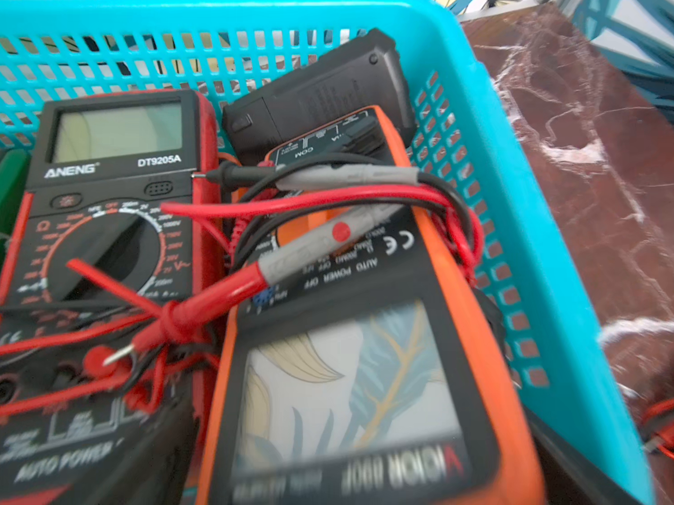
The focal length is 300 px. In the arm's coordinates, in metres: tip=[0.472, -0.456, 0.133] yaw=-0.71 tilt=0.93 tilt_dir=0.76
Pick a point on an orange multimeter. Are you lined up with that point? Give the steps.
Orange multimeter: pixel (353, 339)
Going straight down, the gripper lands at: (340, 404)
Offset right in the picture ≈ 0.001 m
Offset up in the picture ≈ 0.016 m
Picture right, in the arm's axes = (cos(yaw), sin(yaw)) = (cos(-0.71), sin(-0.71)) = (0.758, -0.652)
Picture up, in the arm's axes = (-sin(yaw), cos(yaw)) = (0.652, 0.758)
Move = offset right × picture right + offset up × picture up = 0.001 × (0.758, -0.652) + 0.016 × (0.652, 0.758) = (0.011, 0.011) m
Goal = tip + move = (0.472, -0.456) + (0.011, 0.011) = (0.483, -0.445) m
Distance to move = √(0.011² + 0.011²) = 0.016 m
Lined up (within 0.02 m)? 0.016 < 0.02, so yes
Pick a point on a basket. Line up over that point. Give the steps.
Basket: pixel (540, 199)
Going straight down, the gripper lands at: (340, 404)
Offset right in the picture ≈ 0.091 m
Offset up in the picture ≈ 0.075 m
Picture right, in the arm's axes = (cos(yaw), sin(yaw)) = (cos(-0.71), sin(-0.71)) = (0.758, -0.652)
Picture up, in the arm's axes = (-sin(yaw), cos(yaw)) = (0.652, 0.758)
Move = offset right × picture right + offset up × picture up = 0.091 × (0.758, -0.652) + 0.075 × (0.652, 0.758) = (0.118, -0.002) m
Goal = tip + move = (0.472, -0.456) + (0.118, -0.002) = (0.590, -0.458) m
Distance to move = √(0.118² + (-0.002)²) = 0.118 m
Already lined up (within 0.02 m)? 0.118 ≥ 0.02, so no
